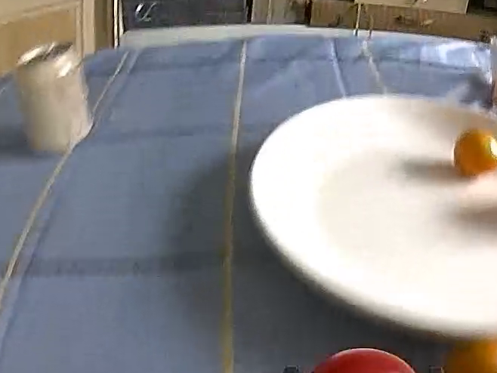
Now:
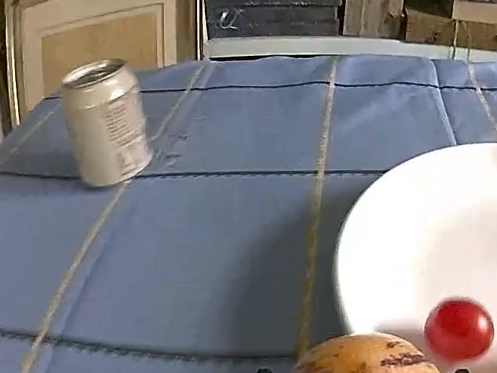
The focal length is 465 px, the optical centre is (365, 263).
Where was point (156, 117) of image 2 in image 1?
[95, 91]
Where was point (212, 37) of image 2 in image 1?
[128, 29]
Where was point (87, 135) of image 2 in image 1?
[38, 107]
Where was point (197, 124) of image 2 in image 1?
[128, 98]
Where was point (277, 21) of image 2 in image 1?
[189, 11]
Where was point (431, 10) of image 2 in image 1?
out of view
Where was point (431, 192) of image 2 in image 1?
[326, 135]
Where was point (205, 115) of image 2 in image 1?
[134, 91]
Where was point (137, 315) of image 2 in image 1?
[92, 242]
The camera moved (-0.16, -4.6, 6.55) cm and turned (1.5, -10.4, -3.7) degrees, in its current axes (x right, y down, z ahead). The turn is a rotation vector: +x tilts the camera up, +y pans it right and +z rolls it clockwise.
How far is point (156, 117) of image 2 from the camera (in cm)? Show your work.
In image 1: (95, 91)
Lens distortion: too large to triangulate
Depth by eye ≈ 41.1 cm
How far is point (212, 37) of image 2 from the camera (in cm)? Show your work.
In image 1: (128, 29)
Lens distortion: too large to triangulate
Depth by eye ≈ 117.3 cm
